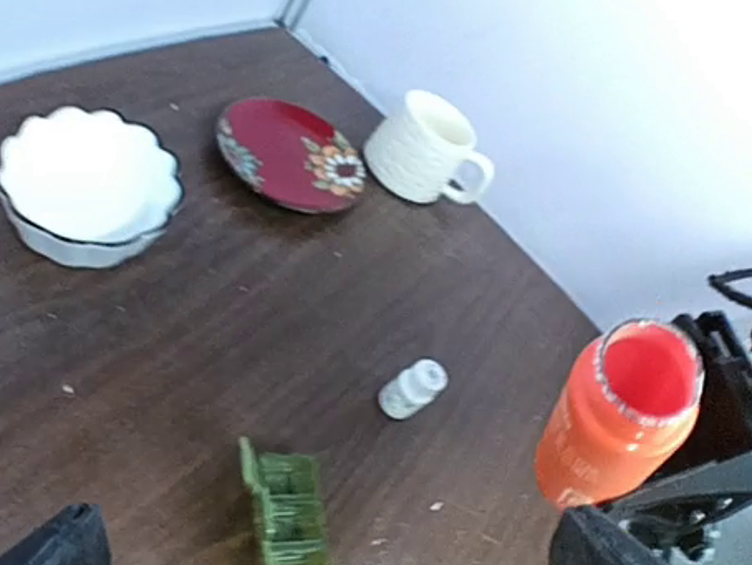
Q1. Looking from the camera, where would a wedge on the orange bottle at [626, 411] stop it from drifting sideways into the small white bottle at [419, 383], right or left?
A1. left

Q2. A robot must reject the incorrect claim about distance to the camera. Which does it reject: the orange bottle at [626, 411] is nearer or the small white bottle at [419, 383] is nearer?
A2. the small white bottle is nearer

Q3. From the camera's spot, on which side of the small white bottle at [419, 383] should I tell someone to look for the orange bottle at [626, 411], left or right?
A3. right

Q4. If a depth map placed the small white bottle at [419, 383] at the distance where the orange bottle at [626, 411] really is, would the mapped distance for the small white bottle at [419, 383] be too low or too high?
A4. too low

